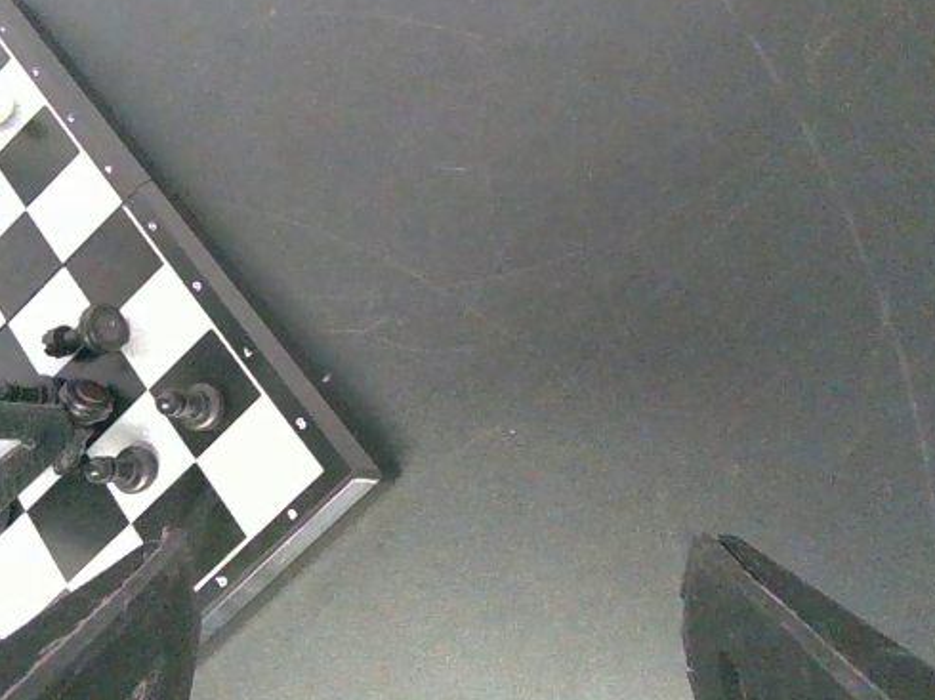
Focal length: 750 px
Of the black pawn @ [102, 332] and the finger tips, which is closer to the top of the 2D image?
the black pawn @ [102, 332]
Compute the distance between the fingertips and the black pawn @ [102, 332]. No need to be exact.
19 centimetres
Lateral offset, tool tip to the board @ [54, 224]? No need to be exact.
left 14 centimetres
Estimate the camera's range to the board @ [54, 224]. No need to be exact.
28 centimetres
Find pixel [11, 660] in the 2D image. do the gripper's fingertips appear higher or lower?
higher
